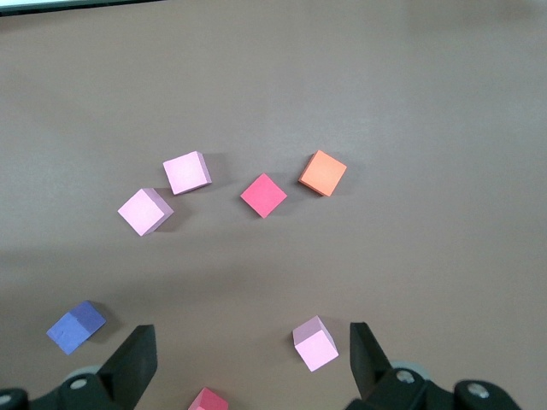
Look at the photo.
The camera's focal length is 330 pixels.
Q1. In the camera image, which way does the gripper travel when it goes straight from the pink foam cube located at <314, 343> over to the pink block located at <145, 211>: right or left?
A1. left

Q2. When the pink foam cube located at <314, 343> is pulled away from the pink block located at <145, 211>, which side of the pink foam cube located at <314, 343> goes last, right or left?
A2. left

